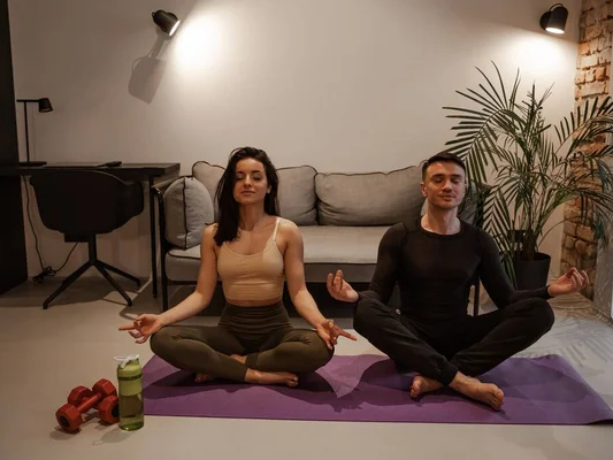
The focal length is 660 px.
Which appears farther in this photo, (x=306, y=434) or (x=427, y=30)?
(x=427, y=30)

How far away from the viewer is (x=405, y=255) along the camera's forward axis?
8.72ft

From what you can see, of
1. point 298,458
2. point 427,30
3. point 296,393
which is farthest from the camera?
point 427,30

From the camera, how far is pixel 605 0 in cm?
373

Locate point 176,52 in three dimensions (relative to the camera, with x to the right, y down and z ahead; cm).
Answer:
(-84, -115, 425)

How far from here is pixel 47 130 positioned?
4336 mm

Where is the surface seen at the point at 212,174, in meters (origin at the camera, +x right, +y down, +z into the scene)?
(-0.58, -0.34, 4.05)

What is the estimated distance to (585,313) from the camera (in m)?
3.69

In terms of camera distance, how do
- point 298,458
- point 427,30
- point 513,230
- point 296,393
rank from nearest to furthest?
point 298,458 → point 296,393 → point 513,230 → point 427,30

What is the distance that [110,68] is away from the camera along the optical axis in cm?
428

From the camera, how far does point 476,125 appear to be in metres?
3.56

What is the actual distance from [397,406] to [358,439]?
0.95 ft

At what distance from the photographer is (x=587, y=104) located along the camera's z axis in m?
3.53

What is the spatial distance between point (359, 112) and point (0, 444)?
9.56 ft

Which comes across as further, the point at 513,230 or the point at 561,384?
the point at 513,230

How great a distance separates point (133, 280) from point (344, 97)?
1809 mm

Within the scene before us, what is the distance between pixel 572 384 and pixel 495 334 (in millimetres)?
415

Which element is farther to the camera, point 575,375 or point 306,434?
point 575,375

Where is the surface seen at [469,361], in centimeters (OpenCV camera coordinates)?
(63, 51, 252)

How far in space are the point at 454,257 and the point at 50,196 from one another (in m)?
2.29

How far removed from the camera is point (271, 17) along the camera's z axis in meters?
4.20

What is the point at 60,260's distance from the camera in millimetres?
4504

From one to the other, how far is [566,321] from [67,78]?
3.38 m
